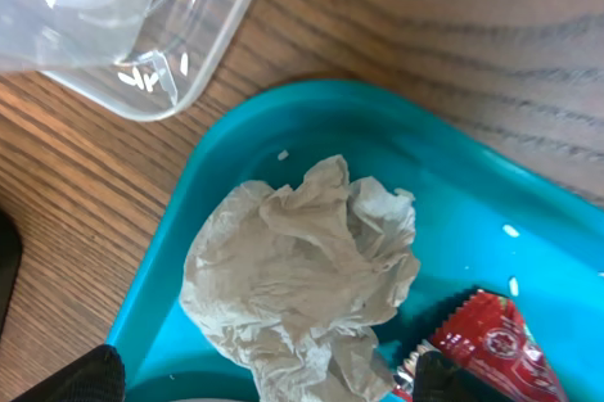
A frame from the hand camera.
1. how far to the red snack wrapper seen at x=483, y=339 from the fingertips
0.074 metres
